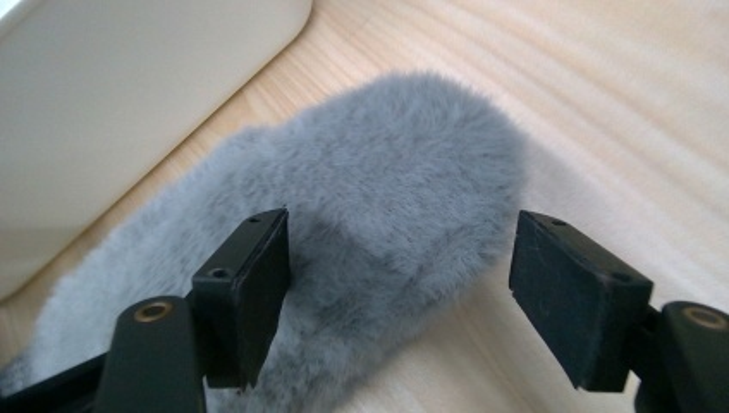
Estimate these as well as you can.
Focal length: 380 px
So how far away from us is the point at [719, 209] in this picture?
A) 6.4 centimeters
B) 18.2 centimeters
C) 12.9 centimeters
D) 9.1 centimeters
C
How far is the point at [544, 147] from where the picture was taken?
A) 15.3 centimeters
B) 23.1 centimeters
C) 34.8 centimeters
A
Tell me the distance from the viewpoint to the point at [181, 252].
A) 8.7 centimeters
B) 6.1 centimeters
C) 4.2 centimeters
D) 12.4 centimeters
D
Say which is nearer to the lens: the point at [580, 152] or the point at [346, 30].
A) the point at [580, 152]
B) the point at [346, 30]
A
Does the camera see the point at [306, 224] at a greater distance than the point at [141, 346]?
A) Yes
B) No
A
